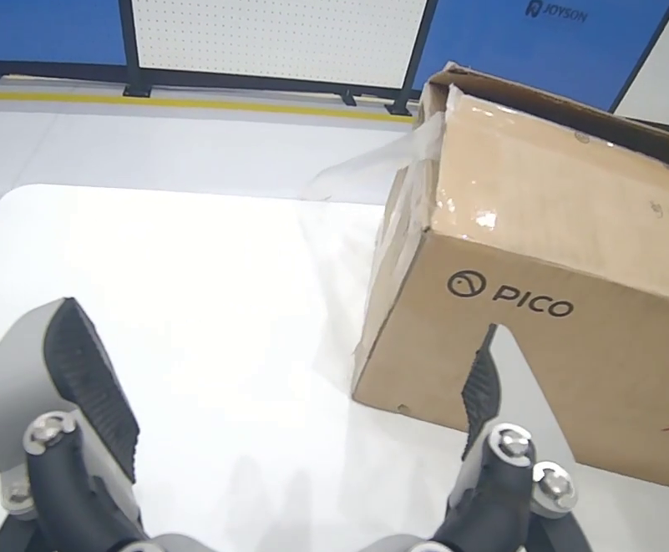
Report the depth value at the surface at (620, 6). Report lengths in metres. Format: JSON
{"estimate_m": 2.492}
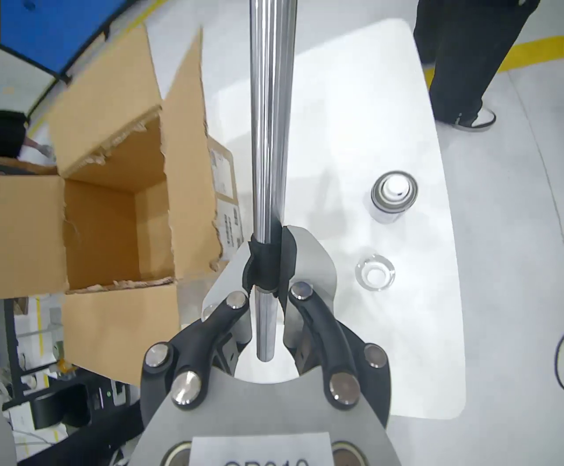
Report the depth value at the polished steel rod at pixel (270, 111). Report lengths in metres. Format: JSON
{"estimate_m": 0.085}
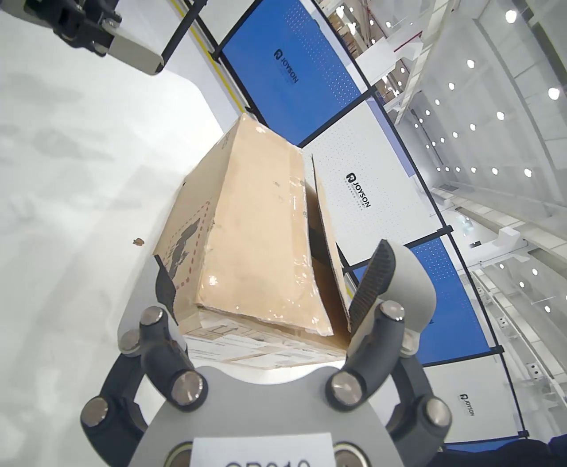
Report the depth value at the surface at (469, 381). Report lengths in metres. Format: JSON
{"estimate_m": 2.406}
